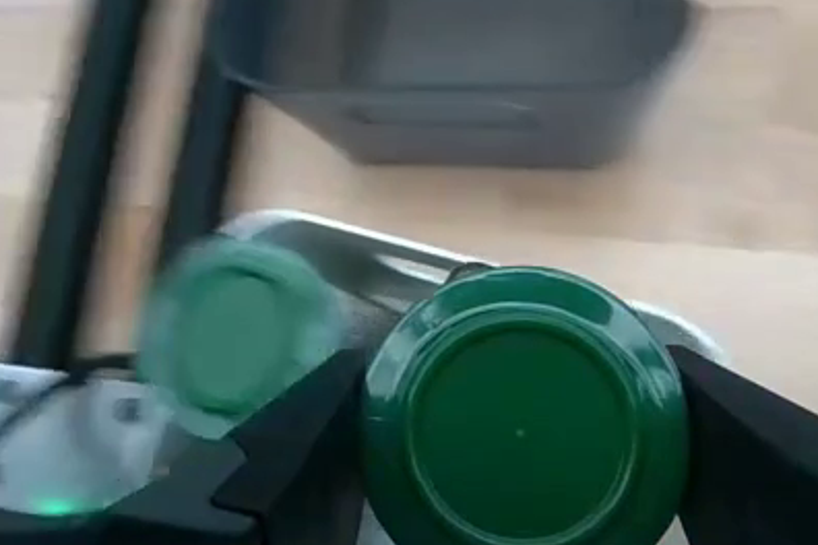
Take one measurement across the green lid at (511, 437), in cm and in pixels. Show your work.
Real size ≈ 4.1 cm
Endpoints: (366, 437), (686, 437)
Size in pixels = 686 - 366 = 320 px
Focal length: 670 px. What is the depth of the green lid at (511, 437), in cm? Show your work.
Depth = focal length * real size / size in pixels = 670 * 4.1 / 320 = 8.6 cm
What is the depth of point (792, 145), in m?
0.237
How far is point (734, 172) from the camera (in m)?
0.239
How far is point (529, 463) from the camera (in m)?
0.085
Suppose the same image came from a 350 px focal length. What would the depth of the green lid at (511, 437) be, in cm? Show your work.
Depth = focal length * real size / size in pixels = 350 * 4.1 / 320 = 4.5 cm
